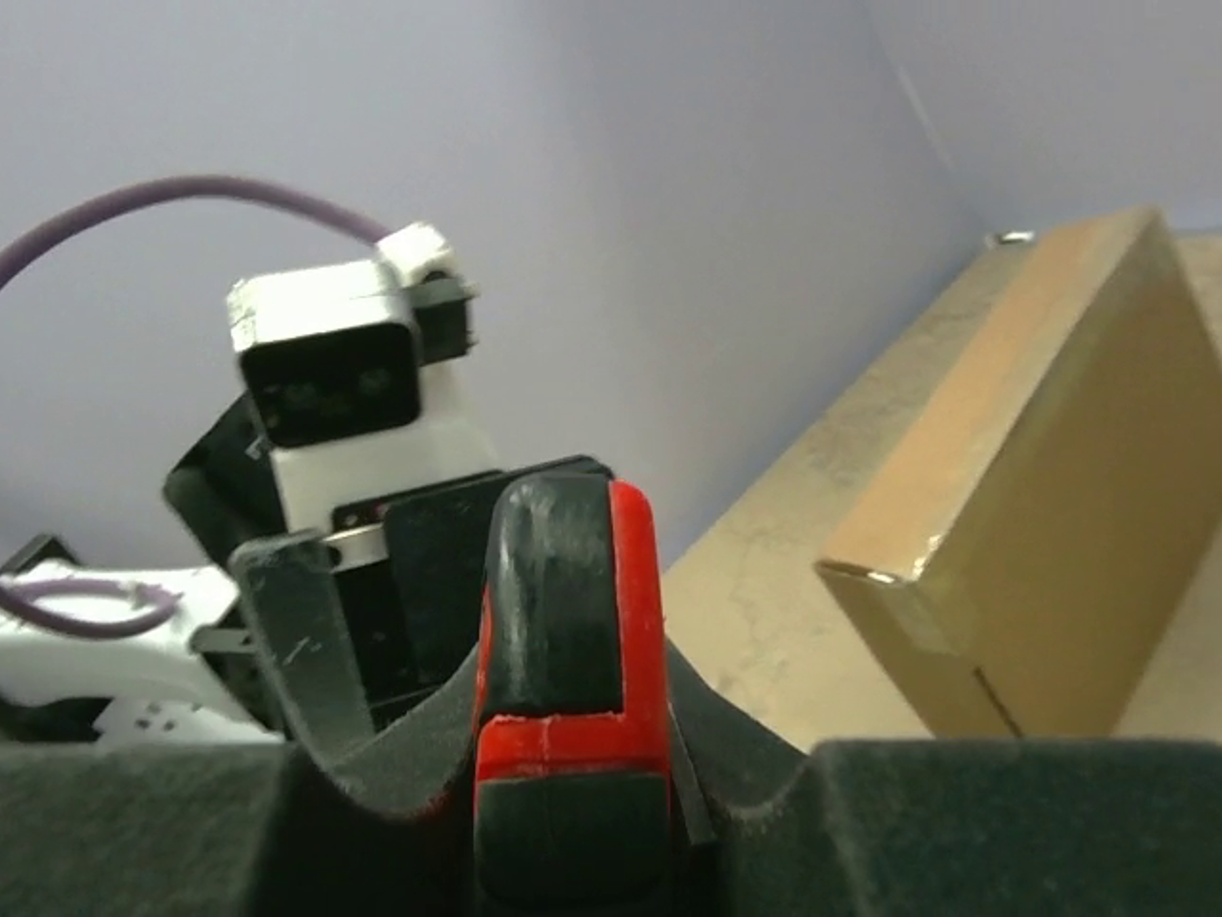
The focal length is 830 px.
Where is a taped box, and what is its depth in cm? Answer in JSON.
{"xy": [1020, 543], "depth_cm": 37.6}
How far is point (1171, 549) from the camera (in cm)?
44.9
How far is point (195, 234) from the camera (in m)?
0.643
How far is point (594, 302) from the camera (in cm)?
77.0
